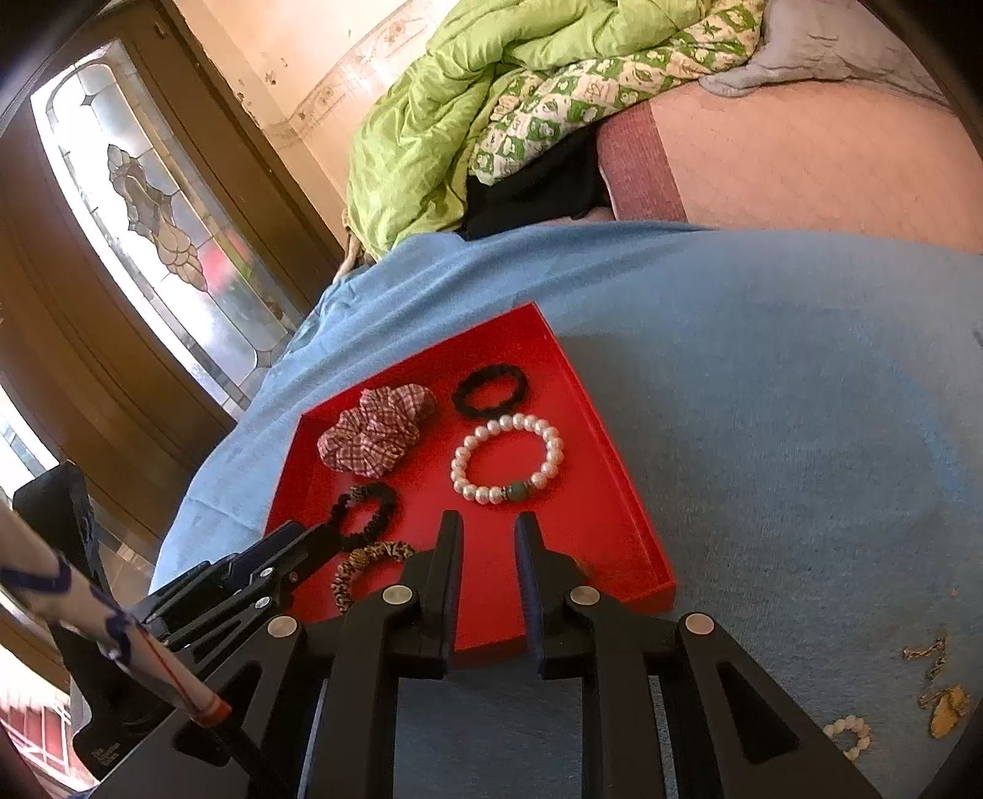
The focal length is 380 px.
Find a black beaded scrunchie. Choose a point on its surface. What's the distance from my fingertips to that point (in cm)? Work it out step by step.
Where the fingertips would meet: at (487, 528), depth ≈ 12.9 cm
Black beaded scrunchie: at (499, 370), depth ≈ 28.4 cm
Forward = object depth - fingertip depth = 28.4 - 12.9 = 15.5 cm
Right of the fingertips ≈ 1.0 cm
Down from the fingertips ≈ -7.7 cm
Straight-line distance = √(forward² + right² + down²) = √(15.5² + 1.0² + (-7.7)²) = 17.3 cm
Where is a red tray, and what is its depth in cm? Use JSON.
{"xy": [591, 517], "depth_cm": 18.0}
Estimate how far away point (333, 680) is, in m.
0.052
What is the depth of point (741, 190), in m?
0.294
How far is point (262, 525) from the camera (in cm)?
29.6
